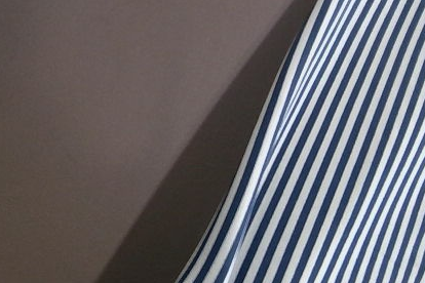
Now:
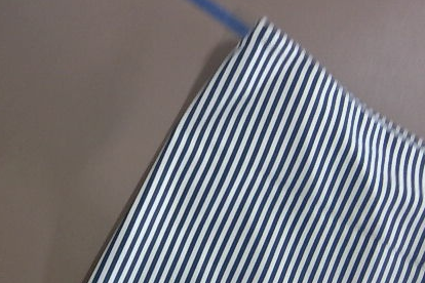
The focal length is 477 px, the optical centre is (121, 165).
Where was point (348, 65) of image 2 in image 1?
out of view
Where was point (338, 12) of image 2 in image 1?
out of view
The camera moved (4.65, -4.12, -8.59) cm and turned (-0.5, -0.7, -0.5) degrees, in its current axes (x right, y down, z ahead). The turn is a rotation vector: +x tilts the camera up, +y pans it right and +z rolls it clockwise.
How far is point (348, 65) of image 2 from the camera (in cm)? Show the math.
Same point in image 1: out of view, so can't triangulate
Estimated depth ≈ 33.5 cm
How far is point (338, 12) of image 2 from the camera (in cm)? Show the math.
Same point in image 1: out of view, so can't triangulate
Estimated depth ≈ 33.8 cm
